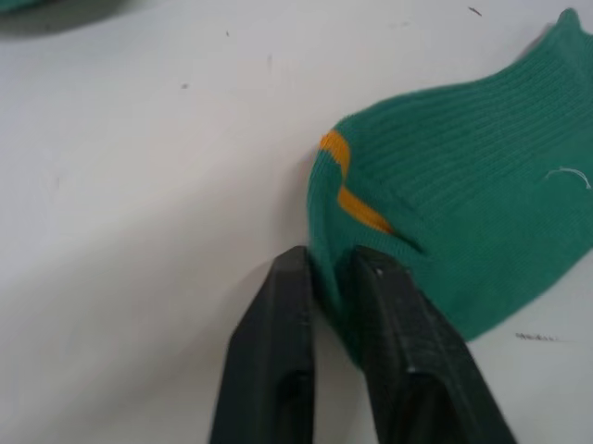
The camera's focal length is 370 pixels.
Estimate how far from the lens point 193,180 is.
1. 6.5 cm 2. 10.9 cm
2
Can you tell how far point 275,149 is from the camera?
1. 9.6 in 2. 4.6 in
2
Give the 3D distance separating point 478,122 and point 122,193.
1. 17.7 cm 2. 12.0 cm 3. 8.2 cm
2
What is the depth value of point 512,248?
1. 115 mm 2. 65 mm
1
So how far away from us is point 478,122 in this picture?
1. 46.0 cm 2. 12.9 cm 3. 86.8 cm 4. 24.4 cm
2
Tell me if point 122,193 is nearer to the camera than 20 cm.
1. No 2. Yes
2
